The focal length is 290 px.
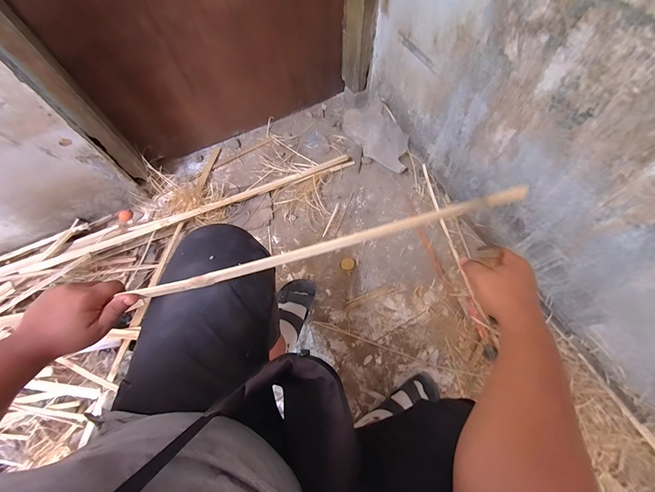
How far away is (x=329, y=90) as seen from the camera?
113.6 centimetres

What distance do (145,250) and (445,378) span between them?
95.6 cm

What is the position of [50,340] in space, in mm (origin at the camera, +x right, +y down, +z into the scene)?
(-341, 116, 351)

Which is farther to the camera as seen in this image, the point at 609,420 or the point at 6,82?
the point at 609,420

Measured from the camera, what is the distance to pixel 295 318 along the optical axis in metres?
0.775

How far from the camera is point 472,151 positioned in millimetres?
800

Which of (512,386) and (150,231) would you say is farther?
(150,231)

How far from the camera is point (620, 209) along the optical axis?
54.7cm

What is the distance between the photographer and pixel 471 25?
0.643 meters

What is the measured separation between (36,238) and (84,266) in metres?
0.217

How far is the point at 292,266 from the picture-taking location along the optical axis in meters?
0.879

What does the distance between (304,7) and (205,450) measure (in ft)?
3.606

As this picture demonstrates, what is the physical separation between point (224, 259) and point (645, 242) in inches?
29.84

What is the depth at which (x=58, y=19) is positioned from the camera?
24.73 inches

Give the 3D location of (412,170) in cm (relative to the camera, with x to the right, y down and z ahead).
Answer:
(30.1, -26.9, 101.3)

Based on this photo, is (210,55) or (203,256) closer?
(203,256)

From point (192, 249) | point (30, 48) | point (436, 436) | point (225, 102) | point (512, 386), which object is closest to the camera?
point (512, 386)

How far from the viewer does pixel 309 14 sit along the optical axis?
891 millimetres

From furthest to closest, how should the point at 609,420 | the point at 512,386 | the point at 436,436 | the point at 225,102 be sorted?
the point at 225,102 → the point at 609,420 → the point at 436,436 → the point at 512,386

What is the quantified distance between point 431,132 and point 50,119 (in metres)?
1.017

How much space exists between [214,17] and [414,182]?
2.499ft

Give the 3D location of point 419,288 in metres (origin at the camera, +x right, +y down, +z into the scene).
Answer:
(0.271, 0.125, 0.838)

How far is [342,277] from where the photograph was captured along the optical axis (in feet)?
2.820
